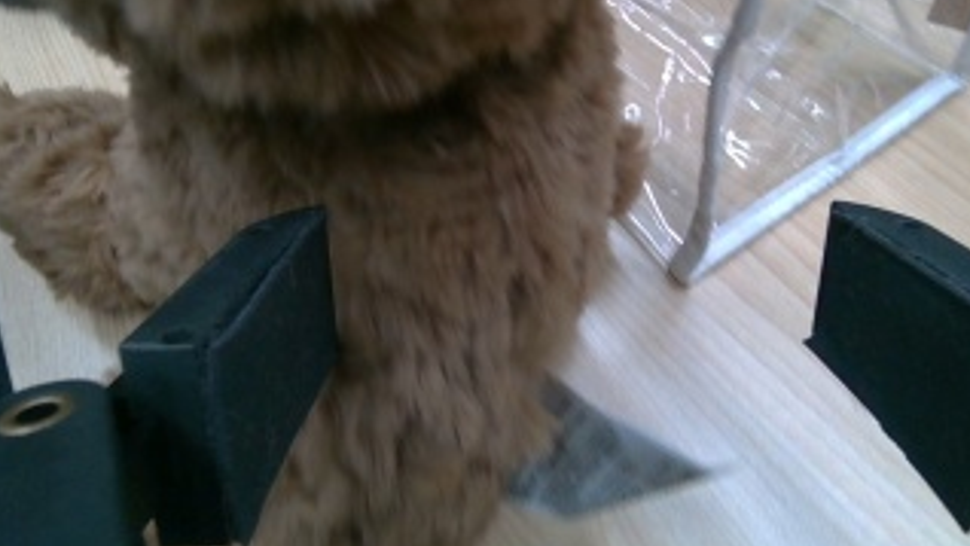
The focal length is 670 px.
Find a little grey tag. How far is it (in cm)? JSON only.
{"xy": [605, 465], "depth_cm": 19.7}
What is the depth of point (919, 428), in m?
0.07
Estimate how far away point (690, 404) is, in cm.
21.1
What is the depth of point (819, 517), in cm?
19.1
